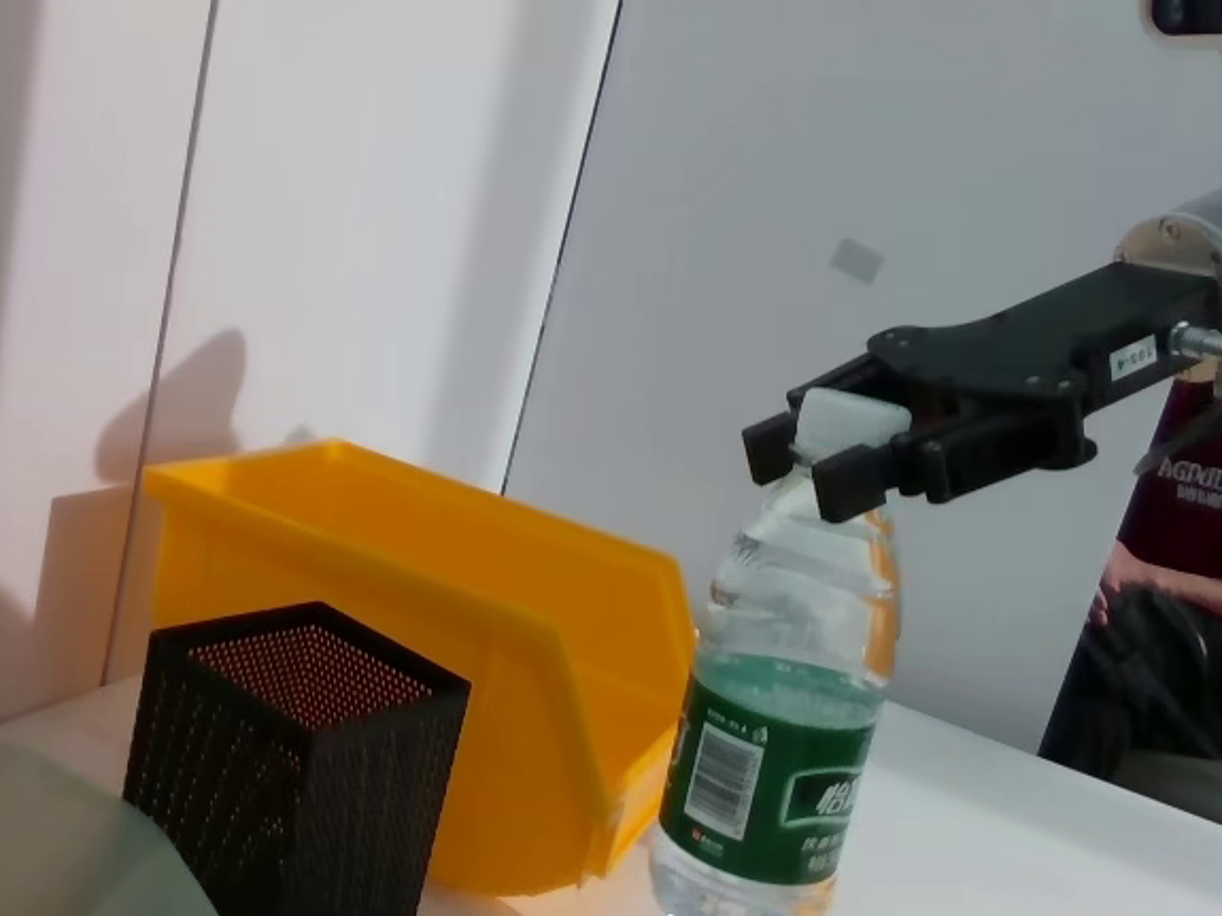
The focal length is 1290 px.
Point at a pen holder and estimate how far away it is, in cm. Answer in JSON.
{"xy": [292, 819], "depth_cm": 35.7}
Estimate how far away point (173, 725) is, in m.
0.38
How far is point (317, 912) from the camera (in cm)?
38.0
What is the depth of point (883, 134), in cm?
82.8
